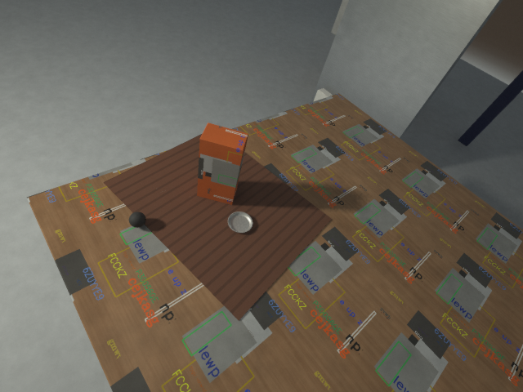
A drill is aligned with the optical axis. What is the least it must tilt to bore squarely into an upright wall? about 49 deg
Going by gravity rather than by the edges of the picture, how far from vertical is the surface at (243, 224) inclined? about 90 deg
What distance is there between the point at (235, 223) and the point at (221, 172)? about 112 millimetres
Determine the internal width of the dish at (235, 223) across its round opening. about 49 millimetres
